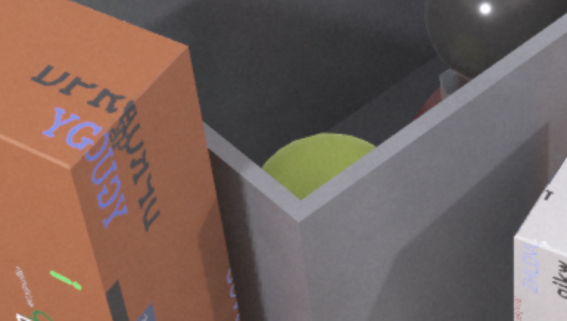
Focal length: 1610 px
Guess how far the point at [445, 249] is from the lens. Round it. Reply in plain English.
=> From the viewpoint of this photo, the point at [445, 249] is 57cm away.
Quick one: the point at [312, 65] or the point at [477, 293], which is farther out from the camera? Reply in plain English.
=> Comparing the point at [312, 65] and the point at [477, 293], the more distant object is the point at [312, 65].
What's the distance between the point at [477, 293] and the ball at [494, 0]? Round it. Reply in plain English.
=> The direct distance between the point at [477, 293] and the ball at [494, 0] works out to 14cm.
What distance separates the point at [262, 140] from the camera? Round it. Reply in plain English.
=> The point at [262, 140] is at a depth of 80cm.
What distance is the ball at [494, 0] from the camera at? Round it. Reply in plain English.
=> The estimated depth of the ball at [494, 0] from the camera is 68cm.
